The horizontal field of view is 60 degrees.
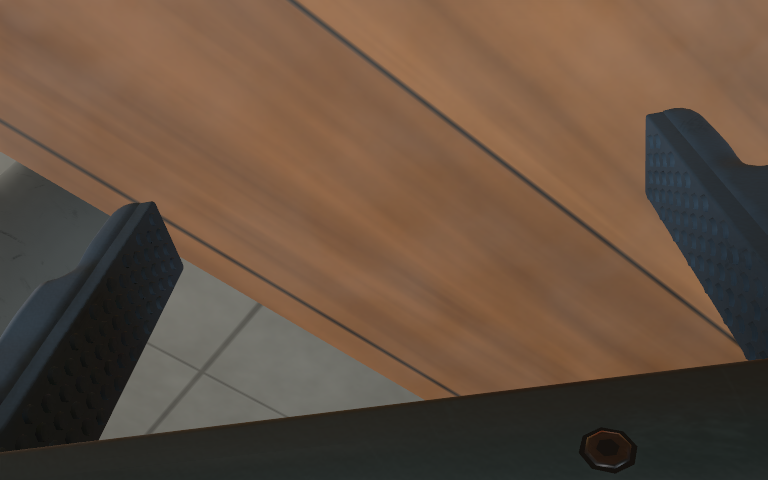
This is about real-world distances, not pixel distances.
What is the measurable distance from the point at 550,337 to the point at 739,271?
0.812 ft

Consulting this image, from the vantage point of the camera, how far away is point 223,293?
1371mm

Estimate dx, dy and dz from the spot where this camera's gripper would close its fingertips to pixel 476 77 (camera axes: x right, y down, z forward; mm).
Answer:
(35, -56, 117)

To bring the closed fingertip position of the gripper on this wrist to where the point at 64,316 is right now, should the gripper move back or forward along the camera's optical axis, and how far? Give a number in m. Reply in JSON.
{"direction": "back", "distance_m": 0.033}

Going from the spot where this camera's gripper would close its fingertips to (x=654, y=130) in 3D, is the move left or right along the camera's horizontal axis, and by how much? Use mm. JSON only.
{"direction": "right", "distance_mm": 52}

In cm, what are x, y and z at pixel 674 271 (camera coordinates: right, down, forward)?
(14.0, 1.5, 31.8)

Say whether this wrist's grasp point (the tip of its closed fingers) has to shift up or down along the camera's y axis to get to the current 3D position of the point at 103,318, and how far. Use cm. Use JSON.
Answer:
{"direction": "down", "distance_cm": 2.5}

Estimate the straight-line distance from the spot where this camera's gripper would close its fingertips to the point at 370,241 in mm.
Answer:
162

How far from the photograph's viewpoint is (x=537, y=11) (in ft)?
0.835

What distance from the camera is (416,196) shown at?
0.300 meters

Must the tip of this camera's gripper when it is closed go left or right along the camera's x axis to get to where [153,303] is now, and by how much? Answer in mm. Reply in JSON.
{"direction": "left", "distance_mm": 53}

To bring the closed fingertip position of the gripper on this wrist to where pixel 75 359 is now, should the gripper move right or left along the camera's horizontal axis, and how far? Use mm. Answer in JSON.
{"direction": "left", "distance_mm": 57}

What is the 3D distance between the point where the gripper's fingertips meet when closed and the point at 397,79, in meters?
0.131

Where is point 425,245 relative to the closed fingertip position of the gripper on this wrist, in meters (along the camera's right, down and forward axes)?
(0.017, 0.013, 0.162)

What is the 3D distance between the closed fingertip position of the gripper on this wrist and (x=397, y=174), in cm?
14.3

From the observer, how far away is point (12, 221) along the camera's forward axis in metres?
0.460

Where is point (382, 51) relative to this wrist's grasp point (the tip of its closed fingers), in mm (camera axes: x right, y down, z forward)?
(-3, -66, 112)

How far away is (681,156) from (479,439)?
8.3cm

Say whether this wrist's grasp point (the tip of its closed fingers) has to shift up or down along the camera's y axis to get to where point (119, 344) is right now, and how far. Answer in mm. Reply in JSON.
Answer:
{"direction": "down", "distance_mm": 31}

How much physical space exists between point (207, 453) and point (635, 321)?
0.306 meters
